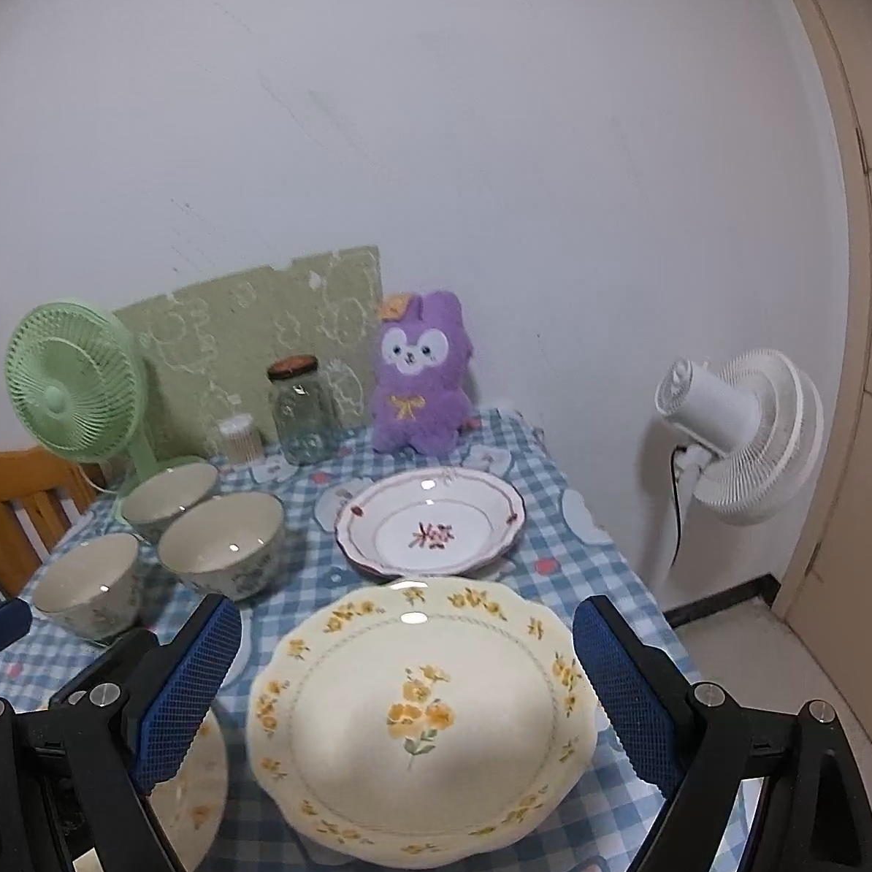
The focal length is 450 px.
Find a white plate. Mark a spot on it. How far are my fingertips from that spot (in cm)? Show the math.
Where the fingertips would meet: pixel (409, 601), depth ≈ 12.9 cm
White plate: pixel (440, 521), depth ≈ 45.2 cm
Ahead = object depth - fingertip depth = 45.2 - 12.9 = 32.3 cm
Right of the fingertips ≈ 3.3 cm
Down from the fingertips ≈ 0.7 cm
Straight-line distance = sqrt(ahead^2 + right^2 + down^2) = sqrt(32.3^2 + 3.3^2 + 0.7^2) = 32.5 cm
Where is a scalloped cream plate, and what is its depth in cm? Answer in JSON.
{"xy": [419, 724], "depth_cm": 25.5}
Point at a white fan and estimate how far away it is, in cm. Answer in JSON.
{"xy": [752, 421], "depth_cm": 51.6}
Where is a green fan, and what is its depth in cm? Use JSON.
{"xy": [74, 372], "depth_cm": 39.6}
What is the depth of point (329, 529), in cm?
47.5
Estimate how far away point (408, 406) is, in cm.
57.3
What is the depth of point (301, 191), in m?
0.529
